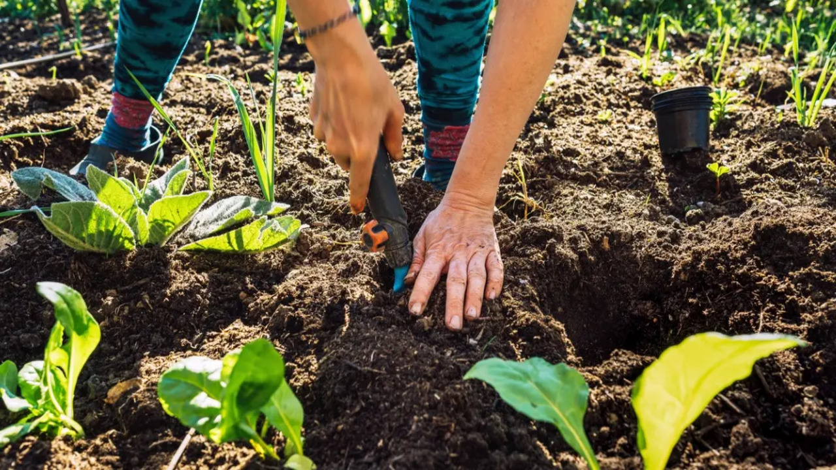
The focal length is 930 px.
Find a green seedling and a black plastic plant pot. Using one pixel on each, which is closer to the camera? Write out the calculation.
Green seedling: at (113, 208), depth: about 105.7 cm
Black plastic plant pot: at (683, 119), depth: about 132.7 cm
Compare the depths: 105.7 < 132.7
Closer to the camera: green seedling
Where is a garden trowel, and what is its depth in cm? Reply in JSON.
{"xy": [387, 219], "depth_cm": 99.3}
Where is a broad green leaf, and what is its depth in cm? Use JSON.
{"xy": [74, 332], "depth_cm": 82.4}
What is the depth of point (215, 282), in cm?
105.1
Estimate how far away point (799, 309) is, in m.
0.976
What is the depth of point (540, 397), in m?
0.770
